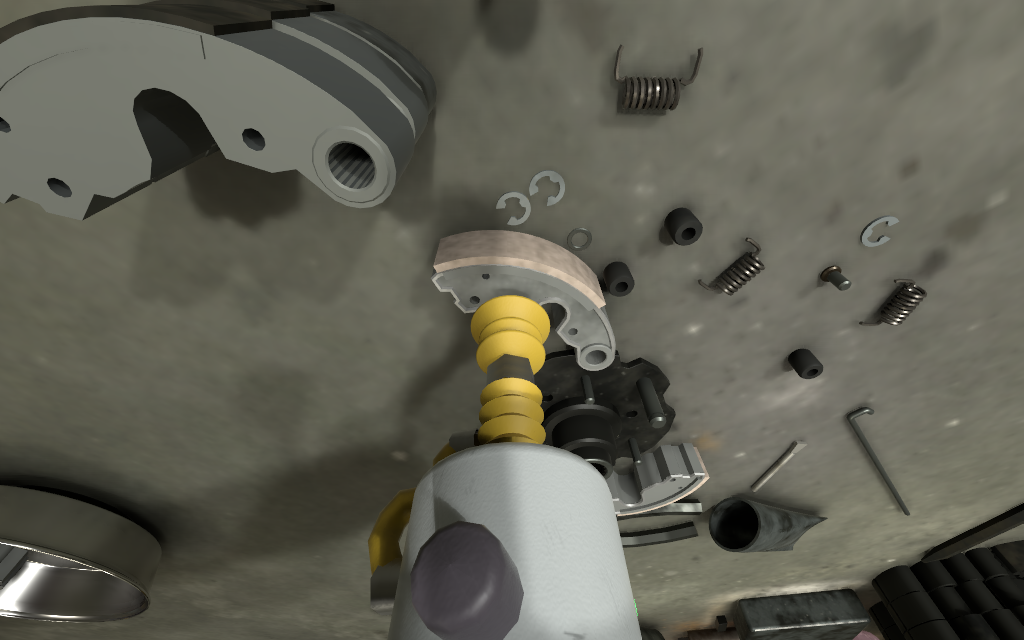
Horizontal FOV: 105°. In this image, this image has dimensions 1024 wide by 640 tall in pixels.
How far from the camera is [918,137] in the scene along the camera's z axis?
4.95 inches

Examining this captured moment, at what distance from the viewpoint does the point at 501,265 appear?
0.427ft

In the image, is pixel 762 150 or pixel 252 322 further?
pixel 252 322

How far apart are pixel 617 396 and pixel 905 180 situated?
133 mm

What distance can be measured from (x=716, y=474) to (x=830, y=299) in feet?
0.451

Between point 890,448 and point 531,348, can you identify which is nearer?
point 531,348

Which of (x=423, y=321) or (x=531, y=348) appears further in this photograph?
(x=423, y=321)

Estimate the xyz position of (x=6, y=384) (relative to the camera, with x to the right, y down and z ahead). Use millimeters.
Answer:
(-243, 31, 191)

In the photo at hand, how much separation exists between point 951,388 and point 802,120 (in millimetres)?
184

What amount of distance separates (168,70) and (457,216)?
86 mm

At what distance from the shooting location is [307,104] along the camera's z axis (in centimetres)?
6.5

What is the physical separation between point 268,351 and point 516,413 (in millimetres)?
142

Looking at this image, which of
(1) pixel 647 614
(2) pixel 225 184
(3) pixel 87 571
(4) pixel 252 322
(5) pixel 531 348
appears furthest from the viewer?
(1) pixel 647 614

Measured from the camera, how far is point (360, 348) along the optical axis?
7.07 inches

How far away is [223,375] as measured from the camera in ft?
0.621

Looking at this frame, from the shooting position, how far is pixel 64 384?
192 millimetres

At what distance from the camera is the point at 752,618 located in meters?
0.389

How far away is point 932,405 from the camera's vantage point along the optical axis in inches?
8.31

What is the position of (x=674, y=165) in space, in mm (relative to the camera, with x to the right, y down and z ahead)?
(53, -51, 130)

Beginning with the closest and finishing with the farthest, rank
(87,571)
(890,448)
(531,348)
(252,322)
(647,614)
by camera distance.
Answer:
(531,348) < (252,322) < (890,448) < (87,571) < (647,614)

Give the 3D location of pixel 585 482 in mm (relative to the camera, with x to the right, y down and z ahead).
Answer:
(13, 28, 69)

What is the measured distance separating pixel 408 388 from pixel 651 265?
12.7cm

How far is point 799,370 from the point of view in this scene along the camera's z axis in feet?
0.586
